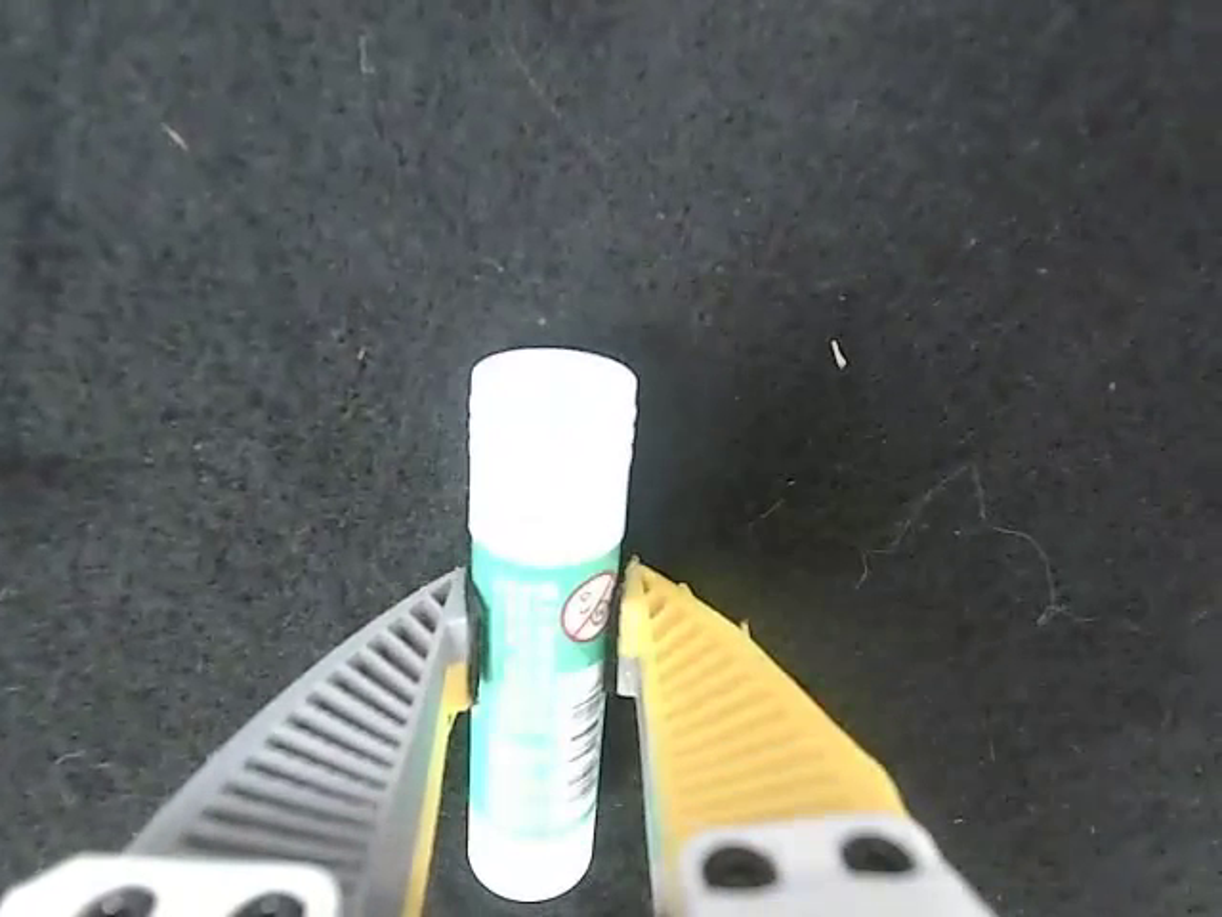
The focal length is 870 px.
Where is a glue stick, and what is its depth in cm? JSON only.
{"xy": [548, 572], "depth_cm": 11.0}
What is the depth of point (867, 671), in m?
0.145
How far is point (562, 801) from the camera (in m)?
0.136
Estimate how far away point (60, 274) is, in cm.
11.7
